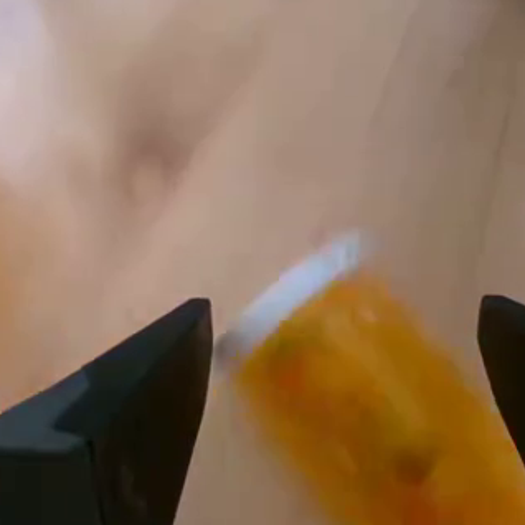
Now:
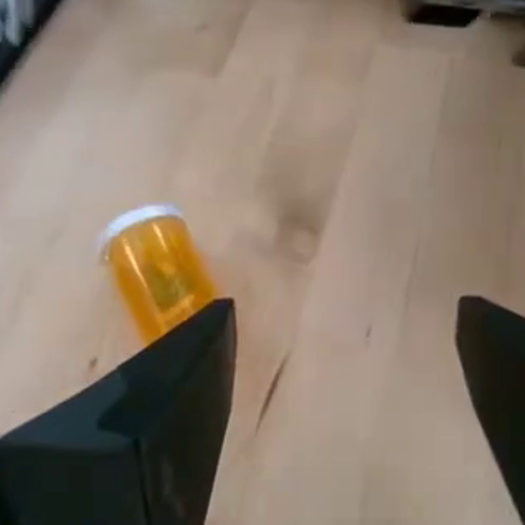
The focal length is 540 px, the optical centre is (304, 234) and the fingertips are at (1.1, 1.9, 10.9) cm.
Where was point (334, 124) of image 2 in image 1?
[242, 30]
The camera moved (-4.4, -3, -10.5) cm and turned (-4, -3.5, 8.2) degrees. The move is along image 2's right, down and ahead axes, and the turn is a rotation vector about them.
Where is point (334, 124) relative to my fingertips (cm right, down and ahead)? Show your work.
Same point in image 1: (242, 30)
Lens distortion: small
With the camera's turn undone = (242, 30) rotated by (4, 3.5, -8.2) degrees = (242, -4)
Disparity in y = -4 - 124 = -128 px
Pixels from centre = -4 - 234 = -238 px
Depth = (focal length · move down - pixels from centre · move ahead) / disparity = (540 · (-3) - (-238) · (-10.5)) / (-128) = (-1620 - 2499) / (-128) = -4119 / (-128) = 32.2 cm
Right of the camera = (x - centre x) · depth / focal length = (334 - 304) · 32.2 / 540 = 1.8 cm
Down from the camera = (y - centre y) · depth / focal length = (124 - 234) · 32.2 / 540 = -6.6 cm
From the fingertips = (right, down, depth) - fingertips = (1.8, -6.6, 32.2) - (1.1, 1.9, 10.9) = (0.7, -8.5, 21.3) cm
Between the fingers? no
